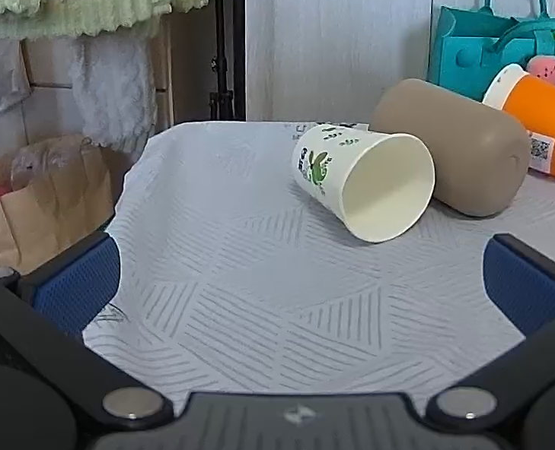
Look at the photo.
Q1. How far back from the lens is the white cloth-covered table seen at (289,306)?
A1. The camera is 287mm from the white cloth-covered table seen at (289,306).

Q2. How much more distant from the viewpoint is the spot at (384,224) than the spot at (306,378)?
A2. 108mm.

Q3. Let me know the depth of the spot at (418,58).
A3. It's 973mm away.

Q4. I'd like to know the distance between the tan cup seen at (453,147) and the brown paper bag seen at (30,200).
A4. Roughly 768mm in a straight line.

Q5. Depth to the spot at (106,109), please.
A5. The spot at (106,109) sits about 1000mm away.

